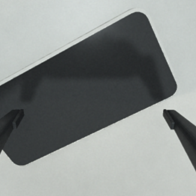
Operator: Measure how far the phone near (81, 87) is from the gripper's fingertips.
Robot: Around 0.019 m
